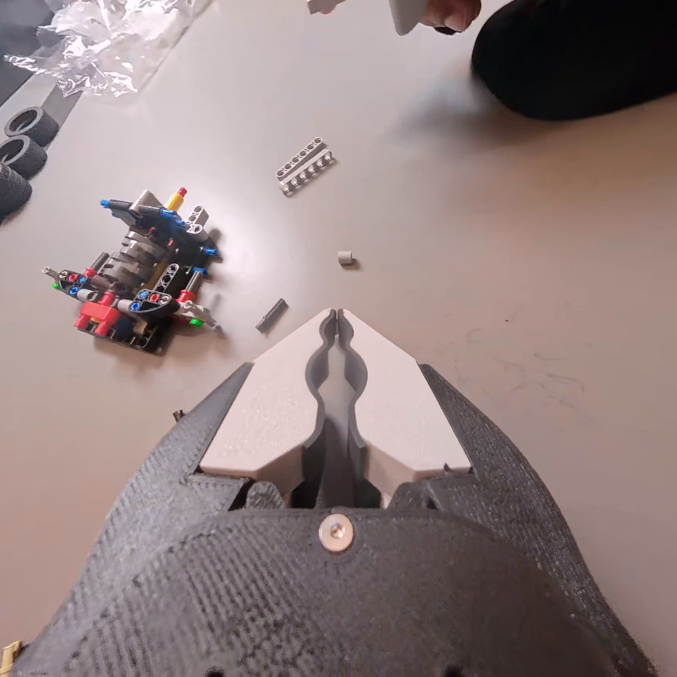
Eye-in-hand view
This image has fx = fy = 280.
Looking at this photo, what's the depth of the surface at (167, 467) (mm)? 64
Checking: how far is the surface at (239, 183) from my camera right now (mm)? 222
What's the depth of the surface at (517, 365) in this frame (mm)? 144
